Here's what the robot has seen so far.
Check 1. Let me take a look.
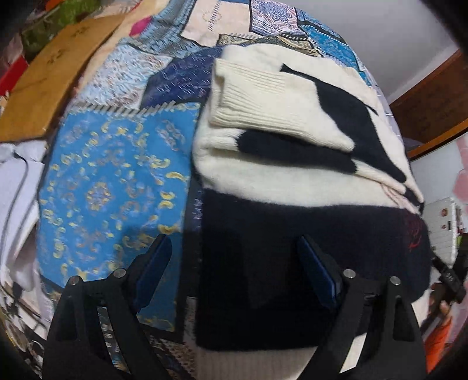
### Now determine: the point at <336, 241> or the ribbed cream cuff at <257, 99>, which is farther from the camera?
The ribbed cream cuff at <257, 99>.

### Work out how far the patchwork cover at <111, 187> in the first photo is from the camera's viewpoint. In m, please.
Approximately 0.141 m.

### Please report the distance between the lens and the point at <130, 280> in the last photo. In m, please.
Approximately 0.064 m.

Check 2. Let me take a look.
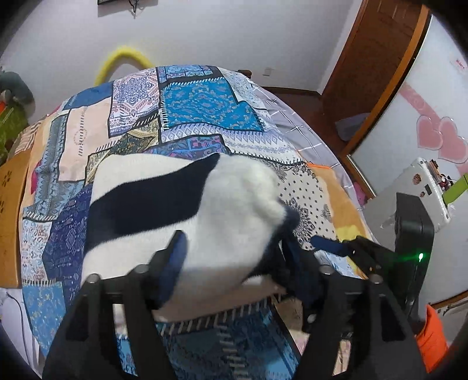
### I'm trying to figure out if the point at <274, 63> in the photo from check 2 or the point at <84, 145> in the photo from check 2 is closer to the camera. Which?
The point at <84, 145> in the photo from check 2.

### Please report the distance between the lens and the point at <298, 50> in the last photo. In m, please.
Approximately 1.342 m.

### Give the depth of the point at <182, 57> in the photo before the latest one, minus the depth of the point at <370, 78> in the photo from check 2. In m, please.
-0.943 m.

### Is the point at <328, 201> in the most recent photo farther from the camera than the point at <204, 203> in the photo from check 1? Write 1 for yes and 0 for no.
1

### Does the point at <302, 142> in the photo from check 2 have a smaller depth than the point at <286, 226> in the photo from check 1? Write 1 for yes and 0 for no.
0

